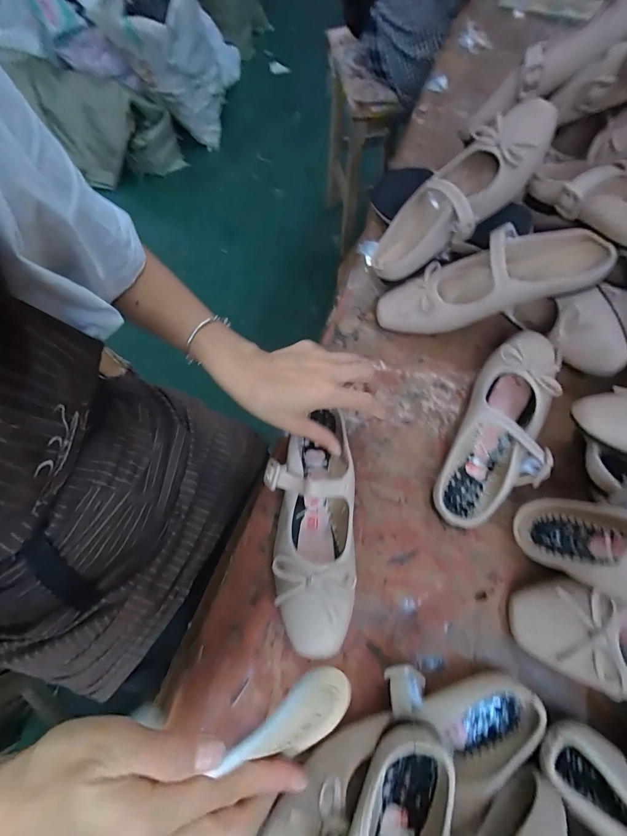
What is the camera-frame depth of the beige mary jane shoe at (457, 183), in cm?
41.4
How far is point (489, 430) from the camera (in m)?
0.355
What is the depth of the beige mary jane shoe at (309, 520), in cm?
34.8
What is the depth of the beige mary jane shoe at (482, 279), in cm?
40.7
